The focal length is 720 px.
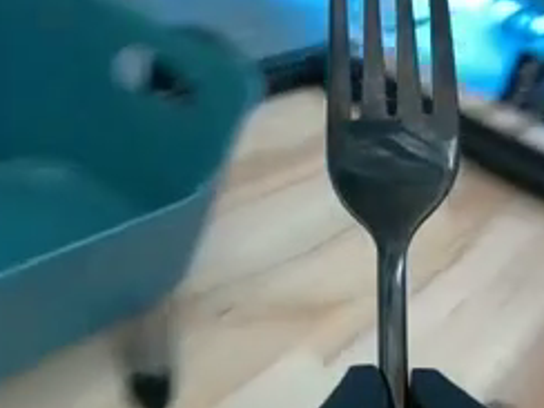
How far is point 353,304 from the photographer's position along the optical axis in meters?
0.43

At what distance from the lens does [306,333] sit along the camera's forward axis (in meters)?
0.40

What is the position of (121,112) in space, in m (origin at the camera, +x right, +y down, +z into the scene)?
(-0.087, -0.052, 0.439)

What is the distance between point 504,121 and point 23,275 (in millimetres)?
582

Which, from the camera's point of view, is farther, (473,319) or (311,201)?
(311,201)

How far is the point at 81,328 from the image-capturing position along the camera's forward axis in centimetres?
34.1

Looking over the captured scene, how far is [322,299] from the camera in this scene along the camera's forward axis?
1.409ft

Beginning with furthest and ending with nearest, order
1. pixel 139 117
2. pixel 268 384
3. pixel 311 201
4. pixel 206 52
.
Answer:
pixel 311 201 → pixel 139 117 → pixel 206 52 → pixel 268 384

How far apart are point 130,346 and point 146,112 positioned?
0.14 m

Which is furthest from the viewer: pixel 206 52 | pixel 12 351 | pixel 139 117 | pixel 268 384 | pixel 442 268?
pixel 442 268

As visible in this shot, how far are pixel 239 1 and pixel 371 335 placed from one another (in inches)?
133.22

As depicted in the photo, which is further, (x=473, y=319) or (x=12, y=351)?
(x=473, y=319)

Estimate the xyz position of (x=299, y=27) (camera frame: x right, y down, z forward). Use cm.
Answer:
(14.0, -82.1, 350.4)

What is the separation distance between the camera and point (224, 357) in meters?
0.37

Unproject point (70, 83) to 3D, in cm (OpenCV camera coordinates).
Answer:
(-11.9, -7.1, 45.2)

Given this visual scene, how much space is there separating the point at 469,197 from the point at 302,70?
8.70 inches

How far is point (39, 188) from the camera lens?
45.9cm

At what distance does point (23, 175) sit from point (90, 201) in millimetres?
45

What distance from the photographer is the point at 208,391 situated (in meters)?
0.34

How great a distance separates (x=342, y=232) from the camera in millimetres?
499

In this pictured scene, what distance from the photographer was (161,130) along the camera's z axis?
425 mm

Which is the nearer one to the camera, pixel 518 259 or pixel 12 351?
pixel 12 351

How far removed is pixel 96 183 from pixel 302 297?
5.80 inches
